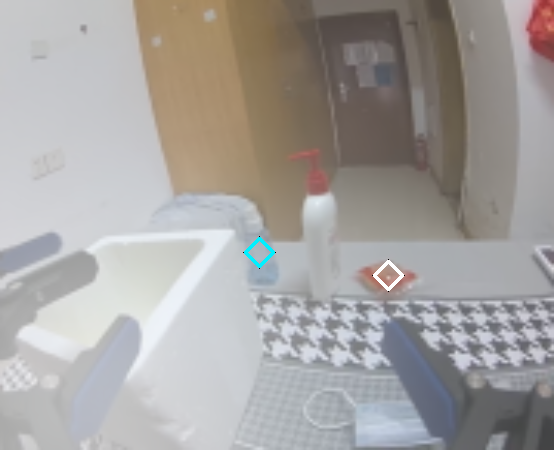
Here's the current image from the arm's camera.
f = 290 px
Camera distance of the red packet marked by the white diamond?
37.8 cm
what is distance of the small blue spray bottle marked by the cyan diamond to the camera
43.8 cm
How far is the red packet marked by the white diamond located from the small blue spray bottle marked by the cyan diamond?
19.2 cm
